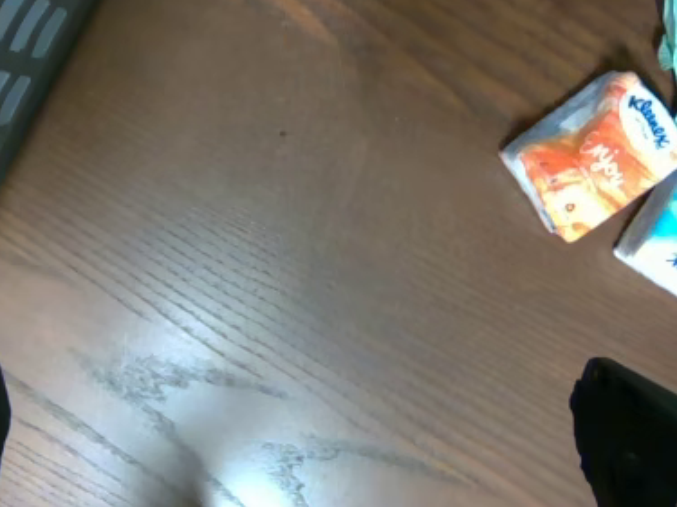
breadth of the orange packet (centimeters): 7
